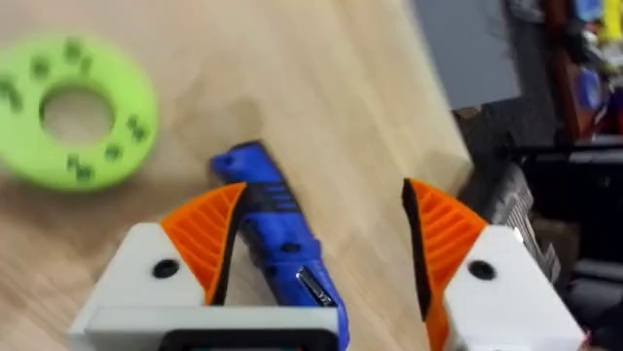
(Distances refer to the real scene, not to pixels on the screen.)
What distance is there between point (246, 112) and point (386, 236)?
0.215m

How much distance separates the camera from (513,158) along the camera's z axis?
8.036ft

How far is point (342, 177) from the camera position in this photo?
365mm

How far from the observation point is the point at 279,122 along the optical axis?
12.53 inches

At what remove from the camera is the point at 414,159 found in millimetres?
437

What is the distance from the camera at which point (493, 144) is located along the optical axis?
88.94 inches

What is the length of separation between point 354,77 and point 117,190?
246 millimetres

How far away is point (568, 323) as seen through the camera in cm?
10.7

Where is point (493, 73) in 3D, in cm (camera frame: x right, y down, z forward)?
(62.8, -34.3, 125.8)

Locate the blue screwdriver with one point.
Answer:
(277, 234)

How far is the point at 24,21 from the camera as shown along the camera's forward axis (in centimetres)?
20.7

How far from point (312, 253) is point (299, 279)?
0.075ft

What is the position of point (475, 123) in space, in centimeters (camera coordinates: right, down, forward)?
(95.1, -28.0, 211.7)

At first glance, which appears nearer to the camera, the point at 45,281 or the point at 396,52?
the point at 45,281

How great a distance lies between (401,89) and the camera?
421 mm

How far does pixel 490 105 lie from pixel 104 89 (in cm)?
238.1

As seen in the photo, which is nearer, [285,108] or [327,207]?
[285,108]

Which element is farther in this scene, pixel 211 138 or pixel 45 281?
pixel 211 138
